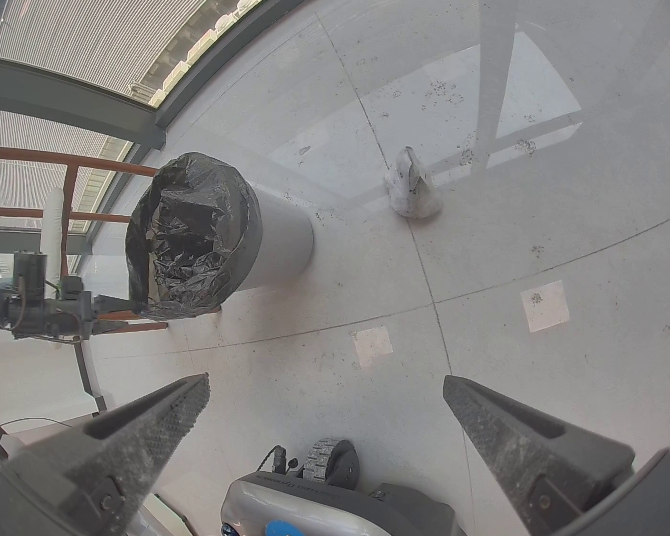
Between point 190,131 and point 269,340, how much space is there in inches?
31.75

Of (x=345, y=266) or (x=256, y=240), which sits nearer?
(x=256, y=240)

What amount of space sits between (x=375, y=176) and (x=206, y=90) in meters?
0.792

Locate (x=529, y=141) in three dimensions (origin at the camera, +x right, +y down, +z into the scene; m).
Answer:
(0.338, -0.215, 0.330)

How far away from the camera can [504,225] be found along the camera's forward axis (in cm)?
36.0

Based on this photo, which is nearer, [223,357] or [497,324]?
[497,324]

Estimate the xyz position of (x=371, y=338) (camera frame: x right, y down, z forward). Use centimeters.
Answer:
(7.1, 13.8, 46.9)

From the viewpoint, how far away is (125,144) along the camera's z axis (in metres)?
0.909

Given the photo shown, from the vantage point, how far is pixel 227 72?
2.238 feet

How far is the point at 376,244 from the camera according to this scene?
463mm

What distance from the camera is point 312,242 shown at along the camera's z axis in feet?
1.716

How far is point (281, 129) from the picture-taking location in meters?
0.566

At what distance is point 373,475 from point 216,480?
74.3 cm

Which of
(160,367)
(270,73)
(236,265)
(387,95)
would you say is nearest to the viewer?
(236,265)

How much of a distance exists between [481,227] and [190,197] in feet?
1.506

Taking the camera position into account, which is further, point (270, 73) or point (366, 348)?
point (270, 73)

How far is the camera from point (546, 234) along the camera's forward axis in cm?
32.7

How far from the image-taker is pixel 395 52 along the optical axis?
42.9 cm

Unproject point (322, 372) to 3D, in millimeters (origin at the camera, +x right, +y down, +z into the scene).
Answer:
(-27, 229, 519)

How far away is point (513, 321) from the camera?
0.353 m

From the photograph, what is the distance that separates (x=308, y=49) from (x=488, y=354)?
2.714 feet

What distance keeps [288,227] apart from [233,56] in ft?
2.510

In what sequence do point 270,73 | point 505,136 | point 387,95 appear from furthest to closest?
point 270,73 > point 387,95 > point 505,136
